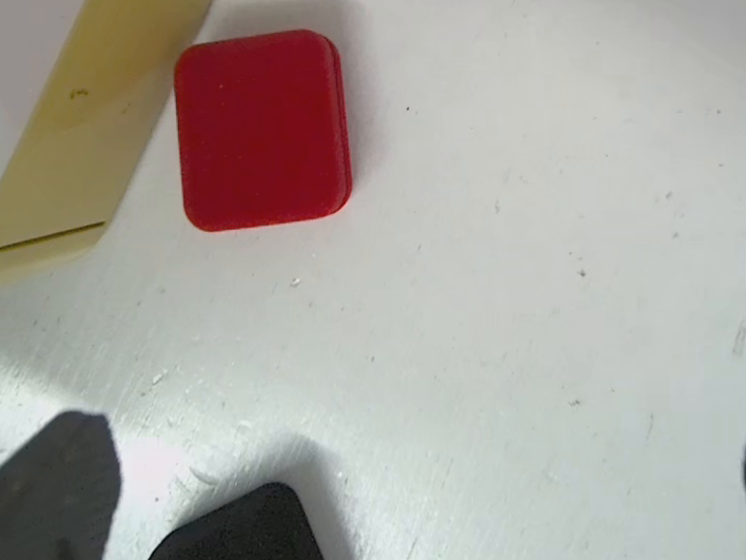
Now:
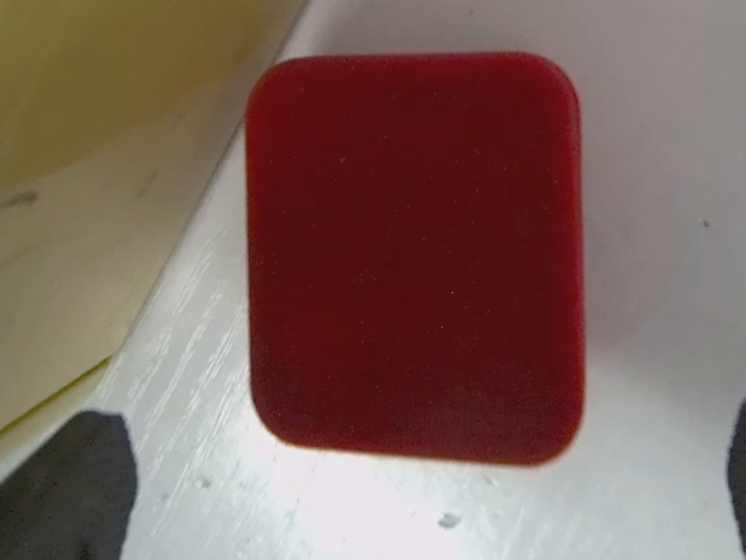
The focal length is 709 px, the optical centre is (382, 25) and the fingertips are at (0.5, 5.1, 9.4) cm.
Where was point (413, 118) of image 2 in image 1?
[247, 57]
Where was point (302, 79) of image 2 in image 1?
[201, 53]
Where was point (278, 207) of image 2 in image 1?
[188, 106]
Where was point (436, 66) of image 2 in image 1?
[256, 32]
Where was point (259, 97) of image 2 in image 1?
[180, 65]
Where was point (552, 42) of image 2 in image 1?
[321, 24]
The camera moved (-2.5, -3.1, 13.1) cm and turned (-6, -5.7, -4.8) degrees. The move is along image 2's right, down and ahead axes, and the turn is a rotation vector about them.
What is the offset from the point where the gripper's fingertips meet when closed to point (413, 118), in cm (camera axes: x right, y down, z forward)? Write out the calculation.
Match in image 1: (247, 57)
Lens distortion: small
Corrected for the turn = (247, 57) rotated by (6, 5.7, 4.8) degrees = (320, -26)
Shift in y = -26 - 118 = -144 px
Pixels from centre = -26 - 25 = -51 px
Depth = (focal length · move down - pixels from centre · move ahead) / shift = (709 · (-3.1) - (-51) · 13.1) / (-144) = (-2197.9 - (-668.1)) / (-144) = -1529.8 / (-144) = 10.6 cm
Right of the camera = (x - centre x) · depth / focal length = (413 - 382) · 10.6 / 709 = 0.5 cm
Down from the camera = (y - centre y) · depth / focal length = (118 - 25) · 10.6 / 709 = 1.4 cm
From the fingertips = (right, down, depth) - fingertips = (0.5, 1.4, 10.6) - (0.5, 5.1, 9.4) = (0.0, -3.7, 1.2) cm
If I closed now, would that point be between the fingertips? no
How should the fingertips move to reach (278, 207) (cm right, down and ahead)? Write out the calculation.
Match in image 1: (188, 106)
Lens distortion: small
Corrected for the turn = (188, 106) rotated by (6, 5.7, 4.8) degrees = (260, 17)
Shift in y = 17 - 207 = -190 px
Pixels from centre = 17 - 25 = -8 px
Depth = (focal length · move down - pixels from centre · move ahead) / shift = (709 · (-3.1) - (-8) · 13.1) / (-190) = (-2197.9 - (-104.8)) / (-190) = -2093.1 / (-190) = 11.0 cm
Right of the camera ≈ -1.6 cm
Down from the camera ≈ 2.7 cm
From the fingertips = (right, down, depth) - fingertips = (-1.6, 2.7, 11.0) - (0.5, 5.1, 9.4) = (-2.1, -2.4, 1.6) cm
If I closed now, would that point be between the fingertips? no
